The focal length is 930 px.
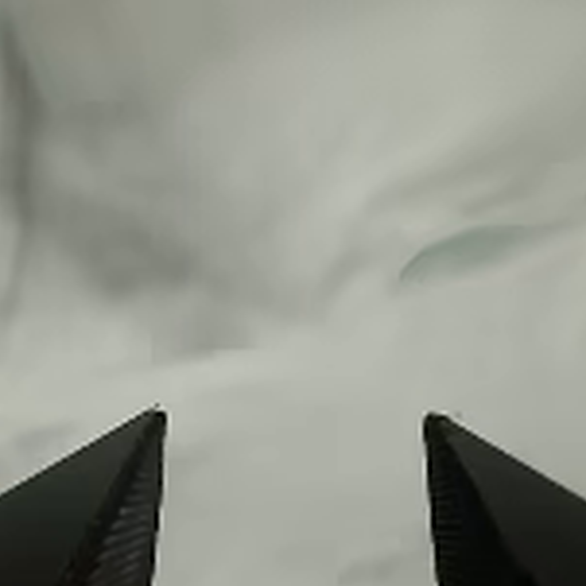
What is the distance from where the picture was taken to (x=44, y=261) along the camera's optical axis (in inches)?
7.58

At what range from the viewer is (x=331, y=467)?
0.259m

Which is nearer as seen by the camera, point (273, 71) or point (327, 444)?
point (273, 71)

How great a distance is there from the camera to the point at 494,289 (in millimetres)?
235

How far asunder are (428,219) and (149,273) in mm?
65

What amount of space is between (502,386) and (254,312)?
8.2 cm

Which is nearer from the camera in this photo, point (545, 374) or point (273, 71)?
point (273, 71)

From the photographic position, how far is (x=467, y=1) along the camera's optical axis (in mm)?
184

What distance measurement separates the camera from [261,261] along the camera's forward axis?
20.9 cm

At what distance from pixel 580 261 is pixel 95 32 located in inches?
5.35

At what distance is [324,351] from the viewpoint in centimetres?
23.1

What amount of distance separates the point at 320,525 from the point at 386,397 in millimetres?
51

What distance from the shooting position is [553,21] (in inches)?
7.58

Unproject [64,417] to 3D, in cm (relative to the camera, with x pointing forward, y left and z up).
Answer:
(21.9, 5.4, -2.9)

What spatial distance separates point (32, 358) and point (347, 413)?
0.084m

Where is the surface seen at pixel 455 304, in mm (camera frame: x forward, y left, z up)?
(235, -41, -3)

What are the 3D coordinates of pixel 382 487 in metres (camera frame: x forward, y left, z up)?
(0.270, -0.026, -0.056)

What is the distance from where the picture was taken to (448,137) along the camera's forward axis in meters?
0.203

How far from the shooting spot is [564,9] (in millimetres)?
192

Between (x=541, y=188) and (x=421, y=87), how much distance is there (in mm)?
45
